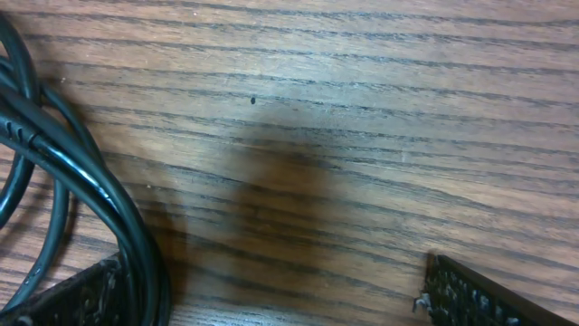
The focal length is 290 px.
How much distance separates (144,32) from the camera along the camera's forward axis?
0.321 ft

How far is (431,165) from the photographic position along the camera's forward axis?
0.097 metres

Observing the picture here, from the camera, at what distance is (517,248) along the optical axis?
0.096 m

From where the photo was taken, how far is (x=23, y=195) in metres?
0.099

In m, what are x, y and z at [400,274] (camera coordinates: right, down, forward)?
(0.038, 0.038, 0.097)

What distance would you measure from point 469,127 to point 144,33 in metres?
0.113

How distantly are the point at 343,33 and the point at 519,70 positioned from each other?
0.194ft

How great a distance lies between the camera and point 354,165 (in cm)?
9.7

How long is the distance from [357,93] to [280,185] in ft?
0.129

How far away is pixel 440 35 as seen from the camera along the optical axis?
96 mm

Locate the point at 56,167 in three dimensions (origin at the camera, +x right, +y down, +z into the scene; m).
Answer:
(-0.067, 0.002, 0.084)

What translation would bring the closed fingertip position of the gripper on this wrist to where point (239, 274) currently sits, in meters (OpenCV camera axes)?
(-0.016, 0.003, 0.003)

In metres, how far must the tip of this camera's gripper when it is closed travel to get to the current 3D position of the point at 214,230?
0.027

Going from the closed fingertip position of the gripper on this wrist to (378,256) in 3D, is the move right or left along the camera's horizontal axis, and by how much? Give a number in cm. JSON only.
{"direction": "right", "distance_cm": 3.1}

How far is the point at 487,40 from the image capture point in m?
0.096

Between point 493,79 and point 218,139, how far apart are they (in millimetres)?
93

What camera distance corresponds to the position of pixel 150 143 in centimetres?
9.8

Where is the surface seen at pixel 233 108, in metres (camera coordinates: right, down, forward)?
(-0.018, -0.018, 0.098)

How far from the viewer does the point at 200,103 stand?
0.098 meters

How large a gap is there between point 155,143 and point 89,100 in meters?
0.027

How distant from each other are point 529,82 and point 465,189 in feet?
0.134
